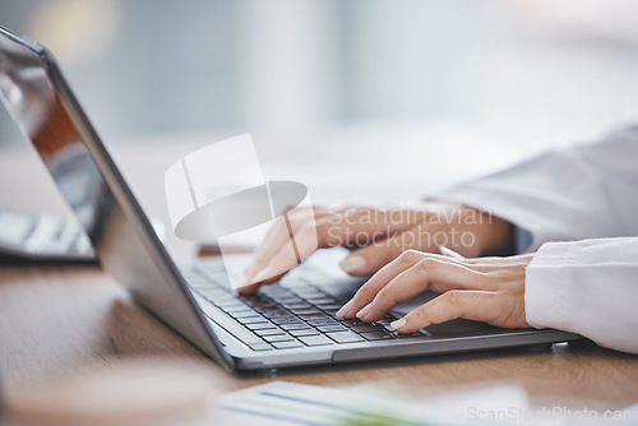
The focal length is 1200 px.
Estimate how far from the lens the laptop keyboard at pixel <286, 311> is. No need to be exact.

about 94 centimeters

